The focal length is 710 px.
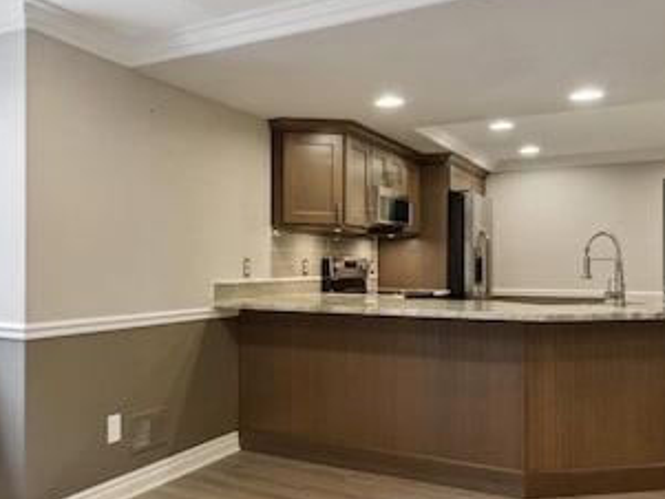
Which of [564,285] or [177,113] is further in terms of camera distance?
[564,285]

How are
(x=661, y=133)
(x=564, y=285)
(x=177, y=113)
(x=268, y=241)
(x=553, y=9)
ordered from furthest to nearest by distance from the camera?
1. (x=564, y=285)
2. (x=661, y=133)
3. (x=268, y=241)
4. (x=177, y=113)
5. (x=553, y=9)

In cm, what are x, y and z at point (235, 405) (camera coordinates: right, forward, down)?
(-63, 448, 100)

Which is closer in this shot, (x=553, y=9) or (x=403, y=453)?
(x=553, y=9)

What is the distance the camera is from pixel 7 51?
293 centimetres

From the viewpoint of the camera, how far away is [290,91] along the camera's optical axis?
418 centimetres

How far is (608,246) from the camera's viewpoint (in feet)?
25.8

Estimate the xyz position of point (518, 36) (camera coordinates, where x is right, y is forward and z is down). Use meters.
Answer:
(0.79, 3.35, -0.94)

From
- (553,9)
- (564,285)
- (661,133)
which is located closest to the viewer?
(553,9)

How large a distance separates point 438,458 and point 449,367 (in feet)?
1.62

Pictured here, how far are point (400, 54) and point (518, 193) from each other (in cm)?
509

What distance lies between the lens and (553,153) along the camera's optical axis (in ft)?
25.0

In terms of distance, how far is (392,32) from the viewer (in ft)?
10.5

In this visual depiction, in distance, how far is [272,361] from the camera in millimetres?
4456

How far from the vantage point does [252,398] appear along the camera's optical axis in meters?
4.48

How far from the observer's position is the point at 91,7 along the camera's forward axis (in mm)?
2975

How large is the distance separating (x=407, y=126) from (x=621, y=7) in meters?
2.48

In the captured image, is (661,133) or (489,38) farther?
(661,133)

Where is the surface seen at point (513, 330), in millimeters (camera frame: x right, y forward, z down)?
(894, 3847, 416)

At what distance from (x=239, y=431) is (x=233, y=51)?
7.85ft

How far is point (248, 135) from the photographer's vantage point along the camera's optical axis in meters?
4.69

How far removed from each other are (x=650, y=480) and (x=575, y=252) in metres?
4.31

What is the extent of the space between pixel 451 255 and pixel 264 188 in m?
2.55
